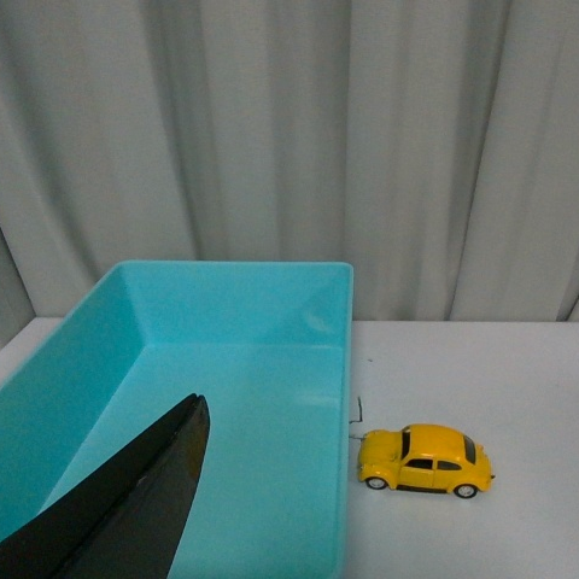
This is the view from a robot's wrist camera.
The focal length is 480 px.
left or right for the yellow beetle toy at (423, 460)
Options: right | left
right

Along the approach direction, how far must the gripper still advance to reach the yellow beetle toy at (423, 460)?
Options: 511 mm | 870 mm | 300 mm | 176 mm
176 mm

